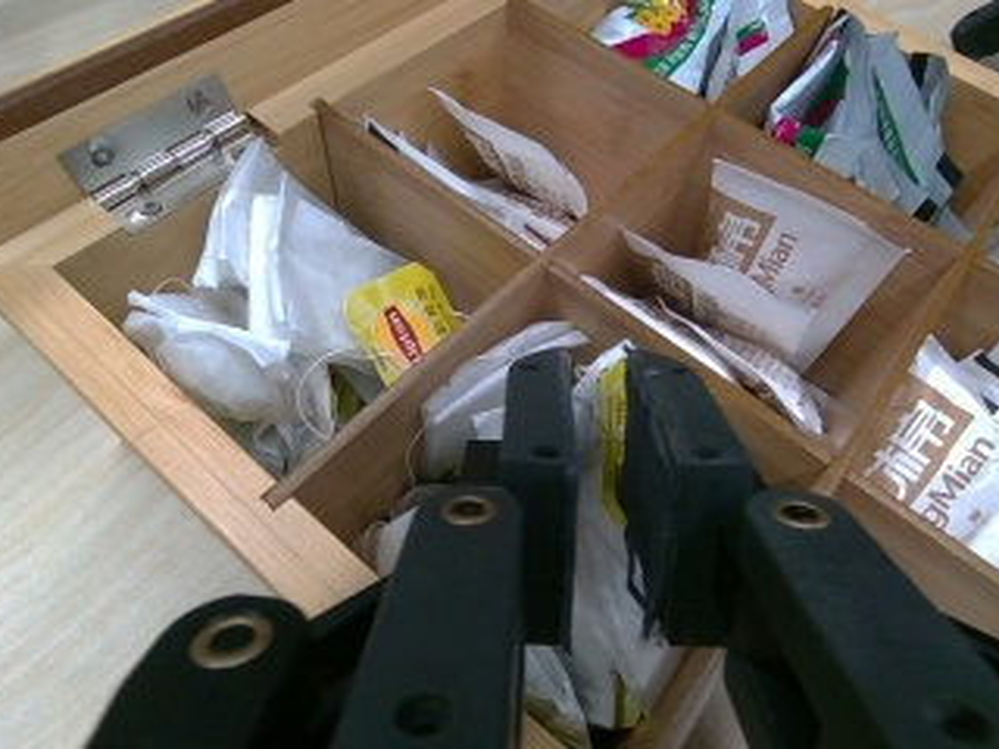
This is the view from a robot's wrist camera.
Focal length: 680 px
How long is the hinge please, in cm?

3.6

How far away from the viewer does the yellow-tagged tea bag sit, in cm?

14.9

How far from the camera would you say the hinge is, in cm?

14.8

